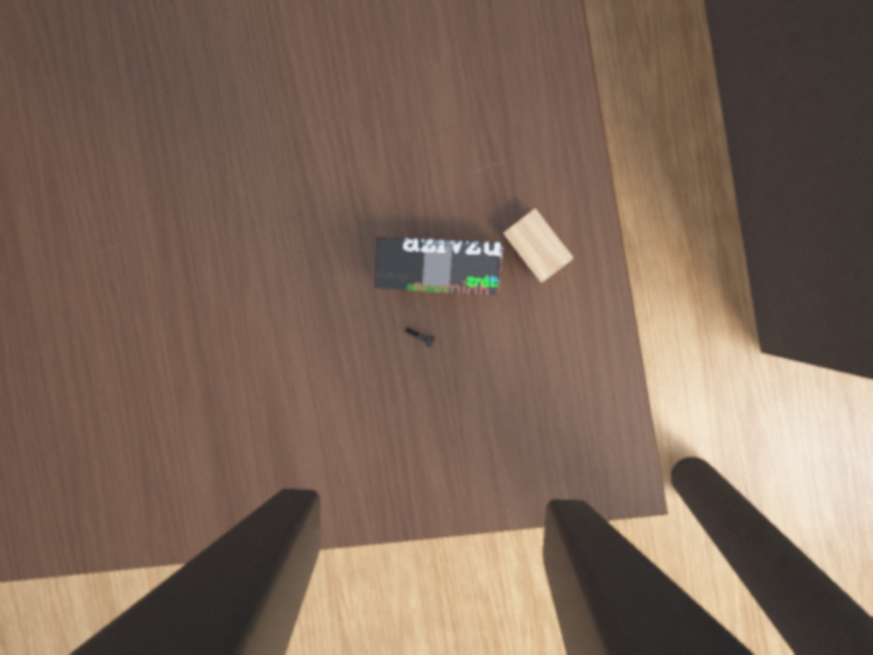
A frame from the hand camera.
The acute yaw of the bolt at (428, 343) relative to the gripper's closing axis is 24°.
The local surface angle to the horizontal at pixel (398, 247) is 0°.
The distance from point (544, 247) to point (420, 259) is 8.7 cm.
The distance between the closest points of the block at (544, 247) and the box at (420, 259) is 0.7 cm.
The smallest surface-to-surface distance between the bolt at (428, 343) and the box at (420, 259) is 2.8 cm.
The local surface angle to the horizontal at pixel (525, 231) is 0°.
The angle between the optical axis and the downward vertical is 10°.
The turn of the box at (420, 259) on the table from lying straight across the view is 4°.
